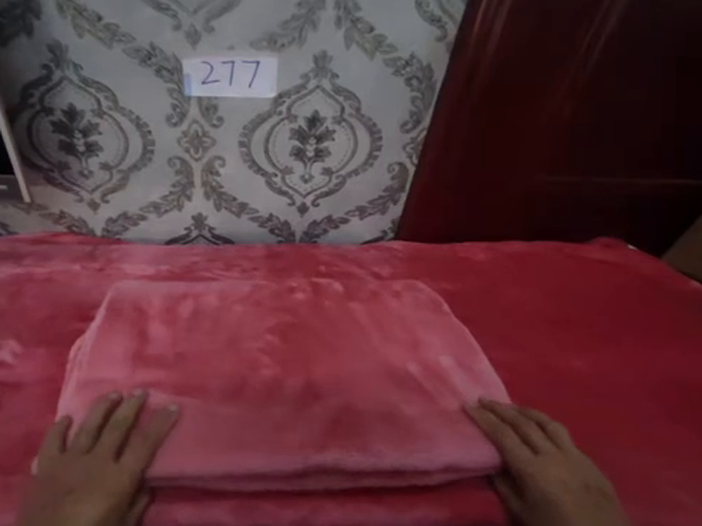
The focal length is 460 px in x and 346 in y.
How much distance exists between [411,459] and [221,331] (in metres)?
0.23

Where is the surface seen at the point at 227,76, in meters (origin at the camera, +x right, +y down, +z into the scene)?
(-0.172, -0.336, 0.625)

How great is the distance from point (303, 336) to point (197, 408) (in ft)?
0.48

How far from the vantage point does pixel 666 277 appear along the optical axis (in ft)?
2.75

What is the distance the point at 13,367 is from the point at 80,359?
0.10 m

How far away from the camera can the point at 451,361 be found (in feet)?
1.60

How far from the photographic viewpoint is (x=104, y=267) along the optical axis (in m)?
0.64

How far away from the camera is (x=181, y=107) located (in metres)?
0.64

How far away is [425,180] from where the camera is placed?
0.78m

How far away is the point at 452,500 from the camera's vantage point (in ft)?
1.25

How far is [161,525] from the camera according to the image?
0.32 meters

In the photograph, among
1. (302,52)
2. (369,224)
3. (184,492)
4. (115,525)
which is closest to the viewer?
(115,525)

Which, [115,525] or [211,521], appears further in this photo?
[211,521]

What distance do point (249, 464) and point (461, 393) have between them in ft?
0.72

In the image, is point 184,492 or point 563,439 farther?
point 563,439

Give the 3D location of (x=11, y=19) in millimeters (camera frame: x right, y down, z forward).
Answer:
(-424, -401, 520)

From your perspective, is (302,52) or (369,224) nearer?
(302,52)

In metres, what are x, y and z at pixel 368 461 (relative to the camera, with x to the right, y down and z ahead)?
(0.011, 0.202, 0.361)

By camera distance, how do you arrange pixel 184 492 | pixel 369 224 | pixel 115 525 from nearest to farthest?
pixel 115 525, pixel 184 492, pixel 369 224

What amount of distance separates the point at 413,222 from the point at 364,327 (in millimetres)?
391

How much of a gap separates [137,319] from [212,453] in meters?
0.20

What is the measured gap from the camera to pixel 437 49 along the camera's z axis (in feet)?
2.21

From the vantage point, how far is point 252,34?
0.60 m
